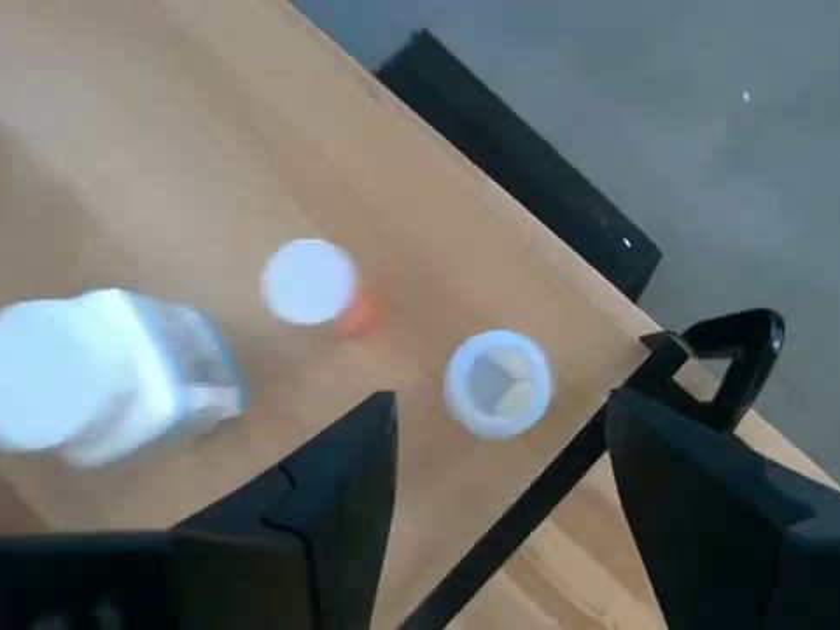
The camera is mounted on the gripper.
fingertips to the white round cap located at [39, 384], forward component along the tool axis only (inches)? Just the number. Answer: 1.2
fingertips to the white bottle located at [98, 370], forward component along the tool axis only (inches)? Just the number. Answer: 1.3
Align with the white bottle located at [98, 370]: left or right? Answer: left
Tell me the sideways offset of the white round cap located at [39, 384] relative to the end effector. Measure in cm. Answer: left by 11.8
